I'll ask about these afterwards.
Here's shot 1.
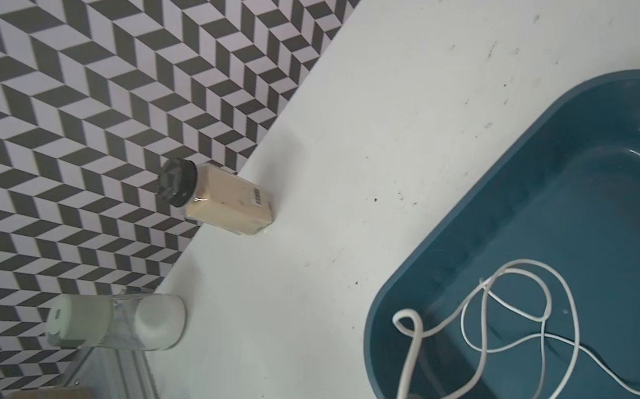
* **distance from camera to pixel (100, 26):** 40 cm
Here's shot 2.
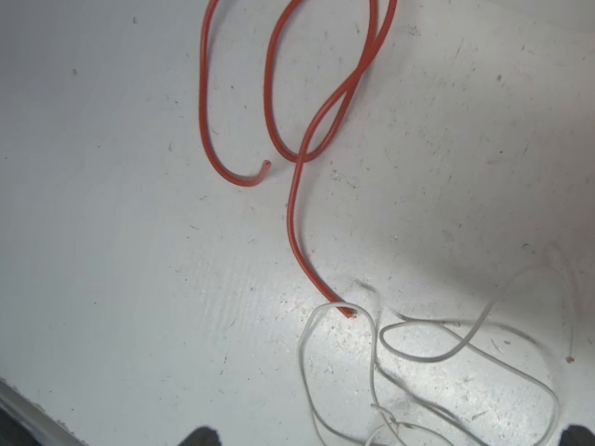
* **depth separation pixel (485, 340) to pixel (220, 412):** 7 cm
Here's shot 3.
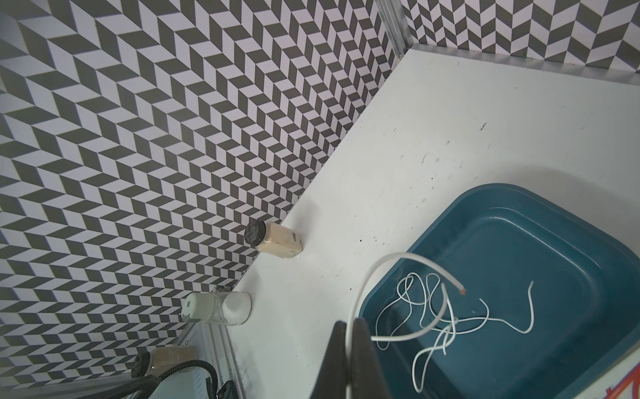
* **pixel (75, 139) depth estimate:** 32 cm
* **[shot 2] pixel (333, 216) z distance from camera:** 19 cm
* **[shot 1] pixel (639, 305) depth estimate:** 18 cm
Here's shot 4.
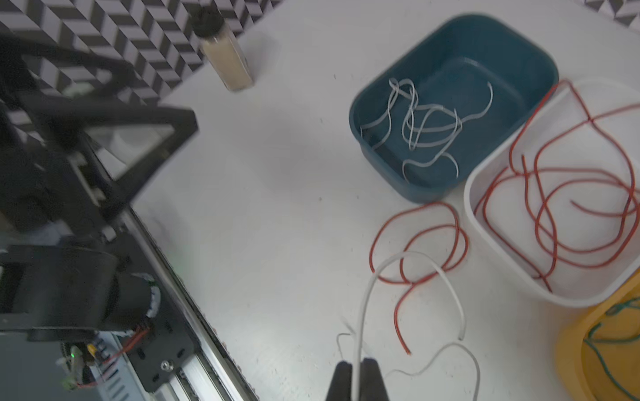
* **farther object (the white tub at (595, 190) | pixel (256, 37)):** Pixel (256, 37)
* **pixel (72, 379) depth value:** 35 cm
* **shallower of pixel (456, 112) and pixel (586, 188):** Pixel (586, 188)
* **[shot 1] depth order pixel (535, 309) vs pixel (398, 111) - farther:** Pixel (398, 111)
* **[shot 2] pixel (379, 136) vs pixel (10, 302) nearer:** Pixel (379, 136)
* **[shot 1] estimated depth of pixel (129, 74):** 43 cm
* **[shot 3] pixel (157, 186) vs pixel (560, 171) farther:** Pixel (157, 186)
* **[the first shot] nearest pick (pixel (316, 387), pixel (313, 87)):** Pixel (316, 387)
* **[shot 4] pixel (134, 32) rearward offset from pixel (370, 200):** 9 cm
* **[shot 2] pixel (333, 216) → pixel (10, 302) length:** 25 cm
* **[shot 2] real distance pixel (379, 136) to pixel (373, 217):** 4 cm
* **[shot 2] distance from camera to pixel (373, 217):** 18 cm
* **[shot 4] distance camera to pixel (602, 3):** 43 cm
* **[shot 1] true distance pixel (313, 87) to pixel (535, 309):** 34 cm
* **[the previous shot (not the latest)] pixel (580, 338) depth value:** 20 cm
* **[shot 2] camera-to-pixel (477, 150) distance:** 15 cm
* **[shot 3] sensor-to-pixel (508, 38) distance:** 35 cm
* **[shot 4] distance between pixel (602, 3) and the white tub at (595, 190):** 31 cm
